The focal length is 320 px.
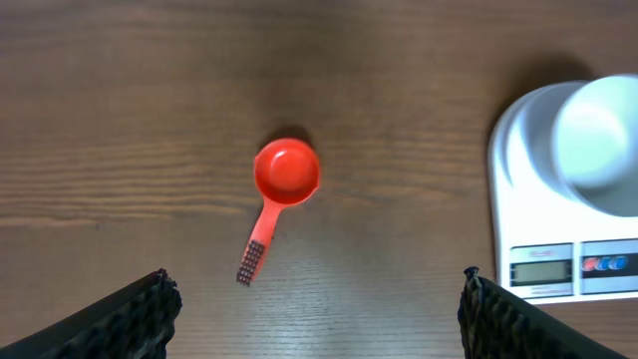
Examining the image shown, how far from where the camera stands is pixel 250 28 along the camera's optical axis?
1.155 feet

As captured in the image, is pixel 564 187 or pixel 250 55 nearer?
pixel 564 187

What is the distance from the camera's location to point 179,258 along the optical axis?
337 mm

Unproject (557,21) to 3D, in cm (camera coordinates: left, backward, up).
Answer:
(-26.3, -35.7, 17.6)

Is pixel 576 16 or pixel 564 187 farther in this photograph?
pixel 576 16

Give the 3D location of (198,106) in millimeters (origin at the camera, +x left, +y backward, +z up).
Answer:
(132, -347, 79)

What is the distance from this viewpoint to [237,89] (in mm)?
348

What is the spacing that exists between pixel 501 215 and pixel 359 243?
146 millimetres

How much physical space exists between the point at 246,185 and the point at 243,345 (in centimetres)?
16.5

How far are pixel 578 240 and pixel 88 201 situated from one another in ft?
1.66

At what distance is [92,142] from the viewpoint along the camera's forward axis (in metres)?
0.34

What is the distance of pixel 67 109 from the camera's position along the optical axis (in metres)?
0.34

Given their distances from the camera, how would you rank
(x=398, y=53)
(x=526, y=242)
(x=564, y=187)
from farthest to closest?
(x=398, y=53), (x=526, y=242), (x=564, y=187)

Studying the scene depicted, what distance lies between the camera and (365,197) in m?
0.34

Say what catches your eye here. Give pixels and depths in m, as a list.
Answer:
- scale (518, 229): 0.320 m
- scoop (279, 194): 0.326 m

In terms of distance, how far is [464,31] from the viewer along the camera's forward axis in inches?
13.97

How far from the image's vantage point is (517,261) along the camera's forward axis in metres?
0.32

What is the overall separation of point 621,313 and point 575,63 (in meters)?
0.27
